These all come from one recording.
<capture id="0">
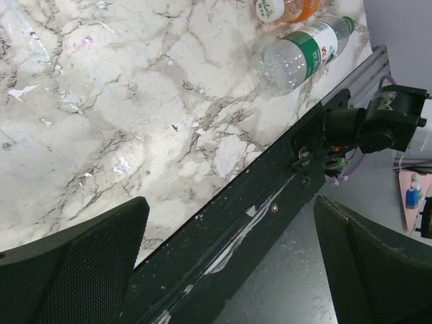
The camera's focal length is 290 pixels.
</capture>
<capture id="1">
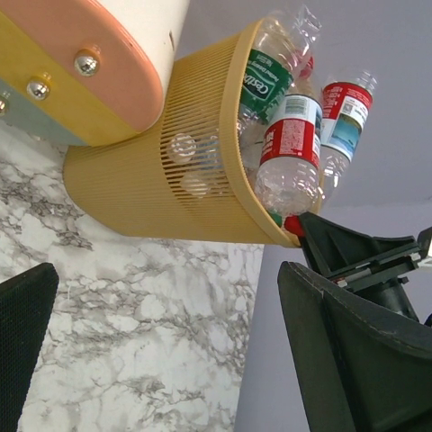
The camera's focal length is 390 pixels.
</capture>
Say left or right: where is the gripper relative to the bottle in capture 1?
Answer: left
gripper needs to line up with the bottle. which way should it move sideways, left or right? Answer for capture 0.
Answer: right
